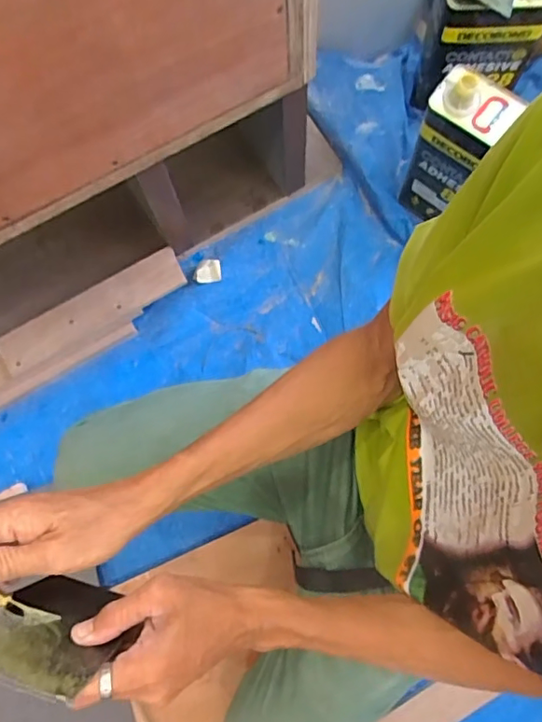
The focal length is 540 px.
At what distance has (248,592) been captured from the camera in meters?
0.384

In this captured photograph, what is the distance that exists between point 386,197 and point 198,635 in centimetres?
84.3

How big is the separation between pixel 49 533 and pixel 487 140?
75.4 cm

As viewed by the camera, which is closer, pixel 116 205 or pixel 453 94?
pixel 453 94

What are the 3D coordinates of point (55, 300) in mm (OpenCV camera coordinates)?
(-375, -101, 987)

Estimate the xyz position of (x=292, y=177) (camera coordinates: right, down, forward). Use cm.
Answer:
(4.1, -30.5, 93.1)

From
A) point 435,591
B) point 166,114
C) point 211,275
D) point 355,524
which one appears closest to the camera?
point 435,591

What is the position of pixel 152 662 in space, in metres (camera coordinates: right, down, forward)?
(-0.074, 0.192, 0.332)

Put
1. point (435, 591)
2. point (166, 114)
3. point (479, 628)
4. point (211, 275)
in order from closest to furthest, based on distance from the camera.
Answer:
point (479, 628) < point (435, 591) < point (166, 114) < point (211, 275)

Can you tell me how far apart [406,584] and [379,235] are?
72.6 cm

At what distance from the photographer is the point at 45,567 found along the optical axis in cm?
34.7

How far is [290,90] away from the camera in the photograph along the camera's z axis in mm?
744

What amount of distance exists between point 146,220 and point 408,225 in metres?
0.466

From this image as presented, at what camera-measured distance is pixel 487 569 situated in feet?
1.107

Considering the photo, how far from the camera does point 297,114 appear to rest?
81.3cm

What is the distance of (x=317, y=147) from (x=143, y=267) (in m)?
0.388

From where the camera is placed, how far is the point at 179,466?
15.75 inches

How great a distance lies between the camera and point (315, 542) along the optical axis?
1.814 ft

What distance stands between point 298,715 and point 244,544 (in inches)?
10.57

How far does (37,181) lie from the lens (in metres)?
0.642

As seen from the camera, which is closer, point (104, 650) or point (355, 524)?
point (104, 650)

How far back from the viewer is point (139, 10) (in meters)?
0.529

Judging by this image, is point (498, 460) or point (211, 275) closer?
point (498, 460)
